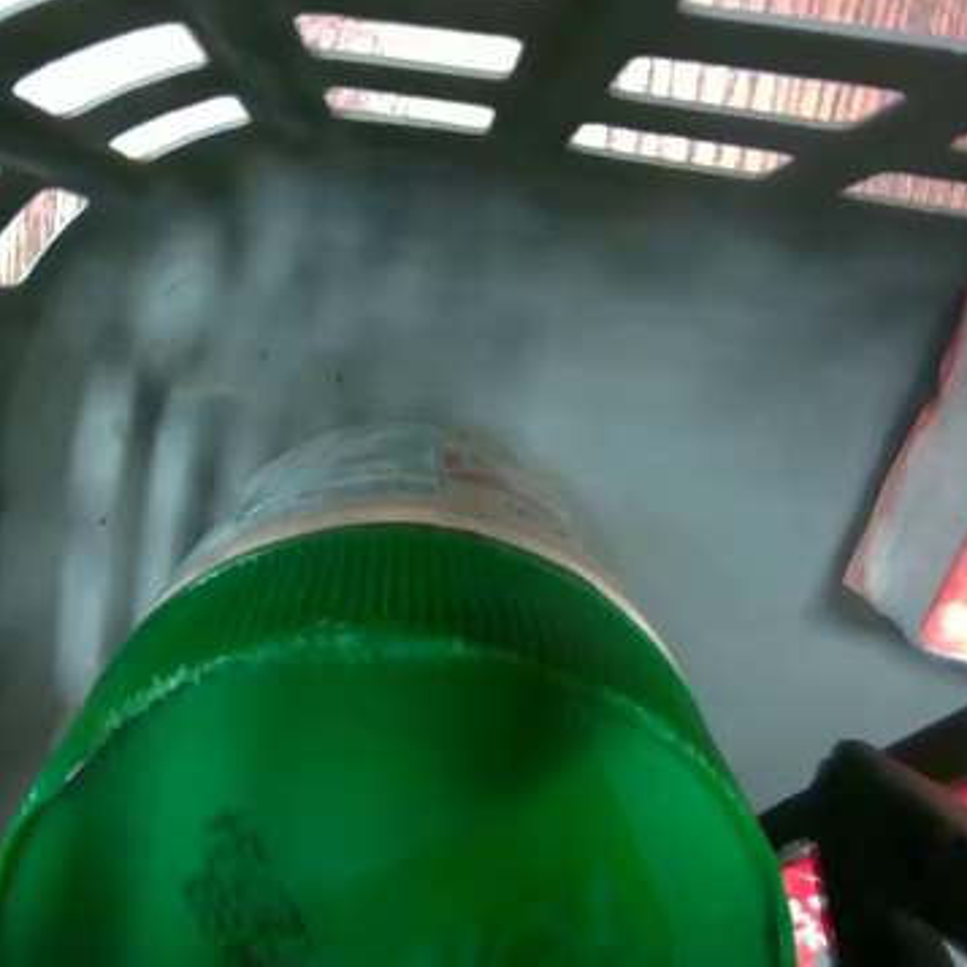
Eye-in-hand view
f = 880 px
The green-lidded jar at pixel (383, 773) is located 3 centimeters from the end effector's fingertips.
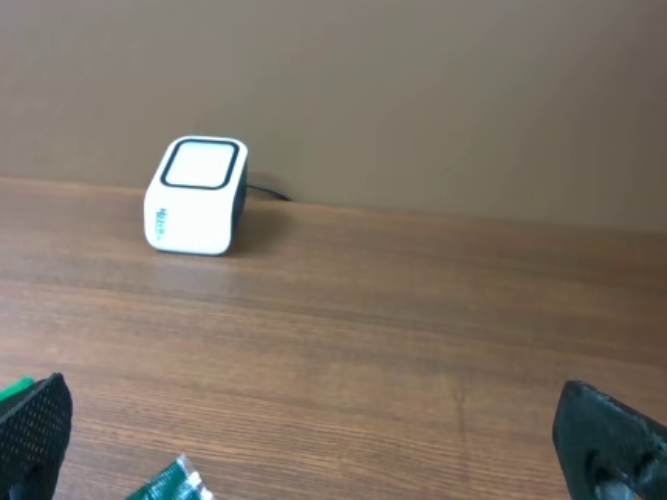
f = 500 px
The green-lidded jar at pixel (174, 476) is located 23 centimeters from the end effector's fingertips.
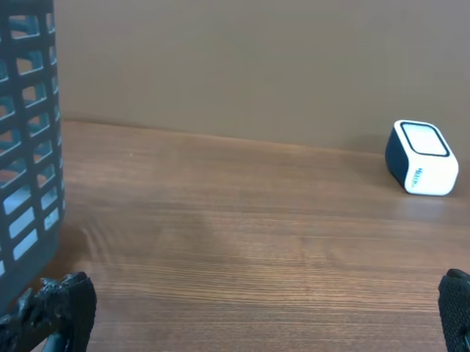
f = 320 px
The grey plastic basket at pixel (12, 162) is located 22 centimeters from the end effector's fingertips.
